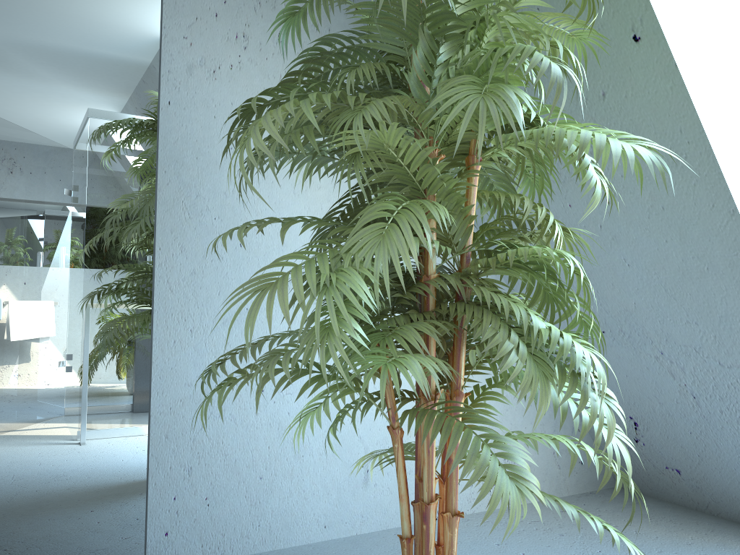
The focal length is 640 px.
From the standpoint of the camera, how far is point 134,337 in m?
2.08

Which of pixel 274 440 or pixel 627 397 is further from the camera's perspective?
pixel 627 397

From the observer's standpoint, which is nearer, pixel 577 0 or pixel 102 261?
pixel 577 0

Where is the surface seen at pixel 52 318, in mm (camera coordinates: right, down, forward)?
(-974, 125, 1965)

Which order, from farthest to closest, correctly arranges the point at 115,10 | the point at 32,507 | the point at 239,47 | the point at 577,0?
the point at 239,47 > the point at 115,10 > the point at 32,507 > the point at 577,0

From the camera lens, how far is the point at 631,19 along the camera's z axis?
5.64 feet

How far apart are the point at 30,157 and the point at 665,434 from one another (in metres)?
2.57

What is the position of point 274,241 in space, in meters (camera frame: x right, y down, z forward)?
(-0.34, -0.13, 2.31)

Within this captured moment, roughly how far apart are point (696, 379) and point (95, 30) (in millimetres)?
2387

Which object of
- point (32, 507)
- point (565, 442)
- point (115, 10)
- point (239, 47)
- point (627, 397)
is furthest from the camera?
point (627, 397)

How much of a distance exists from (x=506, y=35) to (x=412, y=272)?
529mm

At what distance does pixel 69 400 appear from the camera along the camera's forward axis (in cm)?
198

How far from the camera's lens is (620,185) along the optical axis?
207 centimetres

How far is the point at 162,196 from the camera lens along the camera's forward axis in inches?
83.6

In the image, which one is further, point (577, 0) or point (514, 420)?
point (514, 420)

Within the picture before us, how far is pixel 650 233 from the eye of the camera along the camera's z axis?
210cm

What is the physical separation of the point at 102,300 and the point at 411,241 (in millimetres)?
1337

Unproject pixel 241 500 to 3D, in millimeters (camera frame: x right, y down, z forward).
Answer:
(-445, 774, 2224)

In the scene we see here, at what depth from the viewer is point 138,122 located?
2.11m

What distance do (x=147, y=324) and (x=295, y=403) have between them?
1.97 ft

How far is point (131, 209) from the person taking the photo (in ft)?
6.85

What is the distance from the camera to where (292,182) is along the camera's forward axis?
2355 mm

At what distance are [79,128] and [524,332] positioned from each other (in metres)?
1.58
